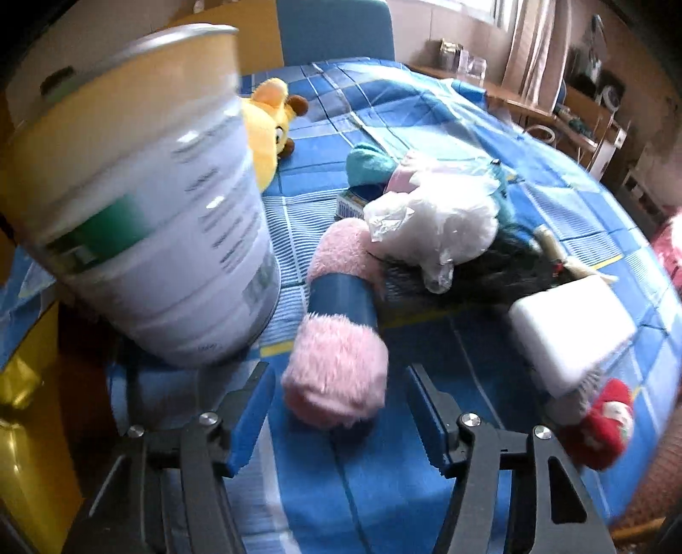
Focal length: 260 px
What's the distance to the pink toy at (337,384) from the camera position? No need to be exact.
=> 10 cm
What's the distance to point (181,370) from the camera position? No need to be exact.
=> 13 cm
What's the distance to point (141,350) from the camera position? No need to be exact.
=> 14 cm
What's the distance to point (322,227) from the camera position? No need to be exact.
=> 18 cm
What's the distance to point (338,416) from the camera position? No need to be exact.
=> 10 cm
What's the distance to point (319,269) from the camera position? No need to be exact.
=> 14 cm
